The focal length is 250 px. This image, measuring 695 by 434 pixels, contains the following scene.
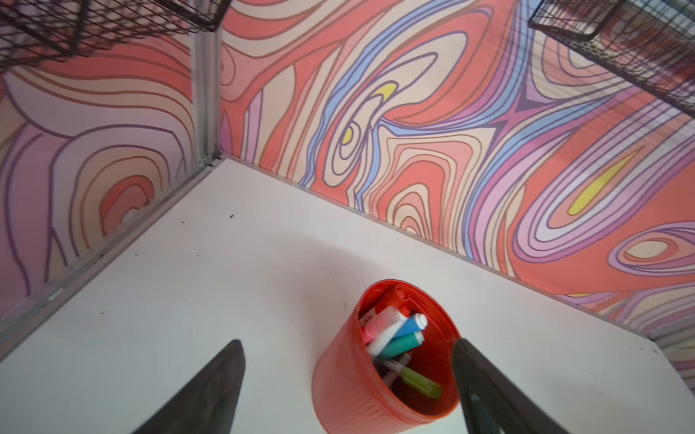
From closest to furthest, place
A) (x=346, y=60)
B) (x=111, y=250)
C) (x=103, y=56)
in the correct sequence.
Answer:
(x=103, y=56) → (x=111, y=250) → (x=346, y=60)

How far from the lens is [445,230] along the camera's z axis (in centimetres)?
57.3

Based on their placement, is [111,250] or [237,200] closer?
[111,250]

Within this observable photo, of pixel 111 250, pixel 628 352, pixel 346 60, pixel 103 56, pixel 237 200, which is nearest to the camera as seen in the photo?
pixel 103 56

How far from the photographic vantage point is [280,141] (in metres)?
0.504

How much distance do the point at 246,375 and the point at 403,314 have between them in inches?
7.45

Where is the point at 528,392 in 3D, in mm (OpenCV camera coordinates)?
(290, 262, 395)

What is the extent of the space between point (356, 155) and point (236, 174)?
241 mm

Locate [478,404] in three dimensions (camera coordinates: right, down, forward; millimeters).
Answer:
(42, 56, 79)

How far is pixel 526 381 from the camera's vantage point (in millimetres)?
406

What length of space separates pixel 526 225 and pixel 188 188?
67.7 cm

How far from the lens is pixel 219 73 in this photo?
0.440 m

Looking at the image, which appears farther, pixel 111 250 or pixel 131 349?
pixel 111 250

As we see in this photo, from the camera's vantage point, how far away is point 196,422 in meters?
0.068

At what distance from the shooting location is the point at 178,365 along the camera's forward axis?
10.41 inches

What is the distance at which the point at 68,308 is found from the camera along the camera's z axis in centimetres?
26.4

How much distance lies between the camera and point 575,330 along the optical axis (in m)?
0.536

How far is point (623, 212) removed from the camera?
1.601 feet

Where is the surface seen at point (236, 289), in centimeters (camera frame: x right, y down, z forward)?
(-15.2, 9.3, 33.9)

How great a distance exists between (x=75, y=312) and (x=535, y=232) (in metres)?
0.758

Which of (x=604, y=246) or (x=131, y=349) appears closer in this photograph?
(x=131, y=349)

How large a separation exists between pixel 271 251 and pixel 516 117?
46.7 centimetres

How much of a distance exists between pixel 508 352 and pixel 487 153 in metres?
0.338
